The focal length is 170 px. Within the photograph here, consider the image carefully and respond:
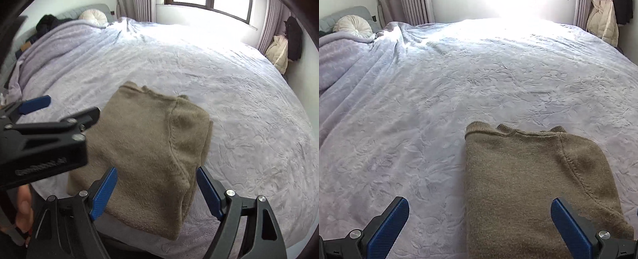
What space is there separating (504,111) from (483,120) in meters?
0.05

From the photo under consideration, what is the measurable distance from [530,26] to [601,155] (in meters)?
1.10

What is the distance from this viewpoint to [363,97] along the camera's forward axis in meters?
0.50

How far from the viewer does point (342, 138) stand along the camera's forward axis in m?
0.35

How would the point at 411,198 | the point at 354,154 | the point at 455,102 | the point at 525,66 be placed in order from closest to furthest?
the point at 411,198
the point at 354,154
the point at 455,102
the point at 525,66

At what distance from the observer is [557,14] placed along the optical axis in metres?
1.46

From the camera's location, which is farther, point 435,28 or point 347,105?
point 435,28

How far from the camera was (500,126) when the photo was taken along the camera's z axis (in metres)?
0.30

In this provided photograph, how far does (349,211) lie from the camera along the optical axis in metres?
0.21

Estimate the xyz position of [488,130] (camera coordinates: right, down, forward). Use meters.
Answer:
(0.017, 0.001, 0.284)

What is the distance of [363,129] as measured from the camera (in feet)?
1.20

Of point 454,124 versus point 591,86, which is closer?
point 454,124

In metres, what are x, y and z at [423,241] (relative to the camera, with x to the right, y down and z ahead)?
(-0.073, 0.145, 0.179)

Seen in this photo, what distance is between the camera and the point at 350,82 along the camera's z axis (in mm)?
541

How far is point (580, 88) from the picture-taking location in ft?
1.36

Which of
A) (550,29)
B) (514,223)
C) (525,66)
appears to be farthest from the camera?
(550,29)

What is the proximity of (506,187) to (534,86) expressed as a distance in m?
0.33

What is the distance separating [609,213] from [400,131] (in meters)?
0.40

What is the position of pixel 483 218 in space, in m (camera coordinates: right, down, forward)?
(0.006, 0.095, 0.165)

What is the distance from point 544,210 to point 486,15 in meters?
1.96

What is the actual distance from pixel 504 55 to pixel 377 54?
653 millimetres

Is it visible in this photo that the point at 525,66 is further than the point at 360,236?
Yes

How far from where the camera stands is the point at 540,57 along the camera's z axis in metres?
0.57
